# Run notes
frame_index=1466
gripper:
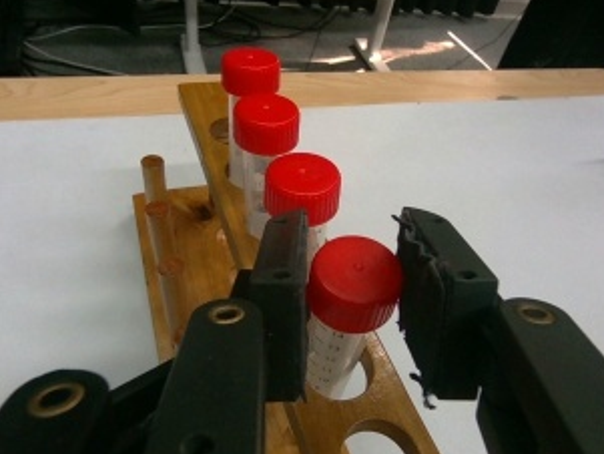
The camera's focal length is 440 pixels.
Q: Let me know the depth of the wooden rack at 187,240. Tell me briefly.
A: About 245 millimeters.
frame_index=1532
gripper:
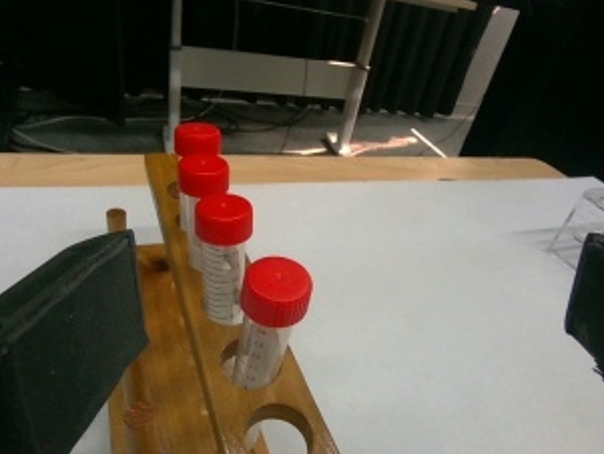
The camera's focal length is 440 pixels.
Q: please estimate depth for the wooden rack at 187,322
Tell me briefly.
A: Roughly 175 millimeters.
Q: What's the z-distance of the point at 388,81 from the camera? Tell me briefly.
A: About 2393 millimeters.
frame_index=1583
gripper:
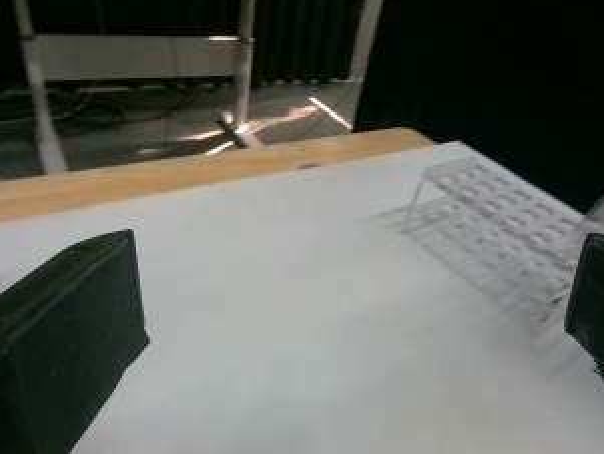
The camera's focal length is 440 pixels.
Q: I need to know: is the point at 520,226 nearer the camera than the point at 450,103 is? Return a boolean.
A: True
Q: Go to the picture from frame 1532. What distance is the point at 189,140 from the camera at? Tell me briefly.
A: 196 millimeters from the camera.
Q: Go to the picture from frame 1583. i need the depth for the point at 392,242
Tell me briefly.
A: 420 millimeters or so.
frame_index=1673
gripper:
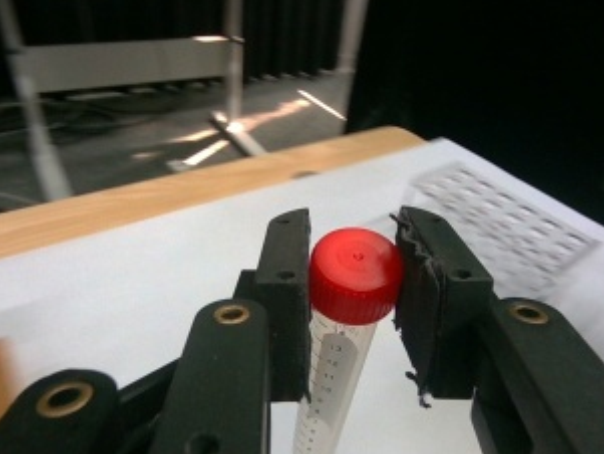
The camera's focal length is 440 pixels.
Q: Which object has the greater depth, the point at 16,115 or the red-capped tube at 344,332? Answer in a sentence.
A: The point at 16,115, it's more distant.
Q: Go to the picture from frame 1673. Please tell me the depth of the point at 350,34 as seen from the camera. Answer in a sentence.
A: It's 2693 millimeters away.
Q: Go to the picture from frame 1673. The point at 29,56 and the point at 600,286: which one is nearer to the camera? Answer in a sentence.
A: Pretty sure it's the point at 600,286.
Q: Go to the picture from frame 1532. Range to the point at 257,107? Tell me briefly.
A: Somewhere near 2235 millimeters.
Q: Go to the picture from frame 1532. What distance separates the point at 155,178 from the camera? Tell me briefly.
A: Approximately 253 millimeters.
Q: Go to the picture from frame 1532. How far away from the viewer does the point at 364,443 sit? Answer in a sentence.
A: It's about 233 millimeters away.
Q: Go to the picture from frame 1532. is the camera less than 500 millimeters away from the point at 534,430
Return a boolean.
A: True
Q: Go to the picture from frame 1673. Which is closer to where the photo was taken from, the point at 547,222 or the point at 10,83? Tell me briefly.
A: Should be the point at 547,222.
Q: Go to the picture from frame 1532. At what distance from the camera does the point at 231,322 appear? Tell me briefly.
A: Close to 173 millimeters.
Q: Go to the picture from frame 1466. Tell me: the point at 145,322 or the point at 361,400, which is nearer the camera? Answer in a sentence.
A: The point at 361,400 is closest.
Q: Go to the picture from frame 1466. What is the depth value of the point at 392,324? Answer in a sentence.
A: The depth is 246 millimeters.
